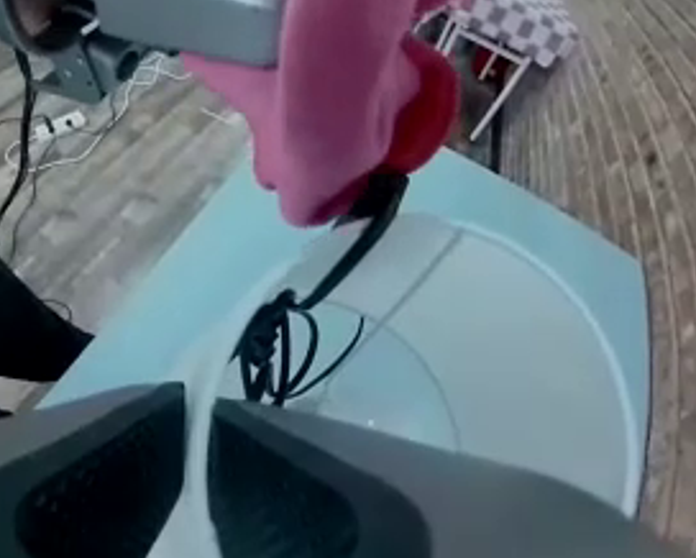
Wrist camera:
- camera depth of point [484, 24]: 1468 millimetres.
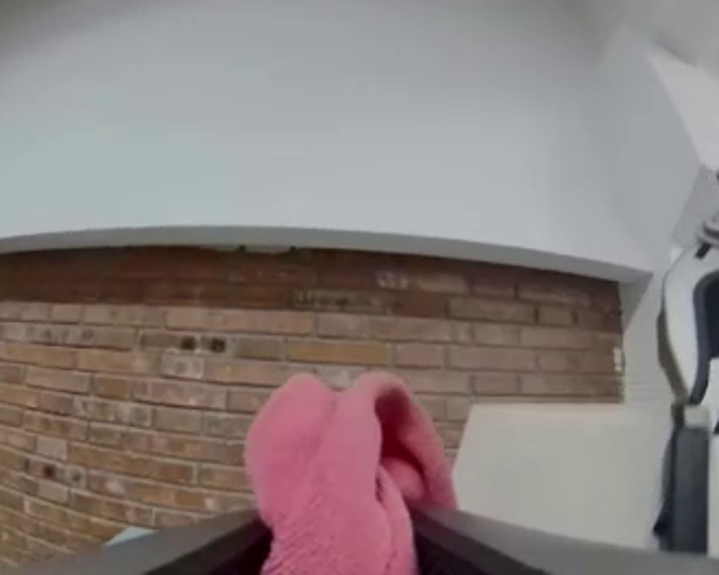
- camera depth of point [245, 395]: 648 millimetres.
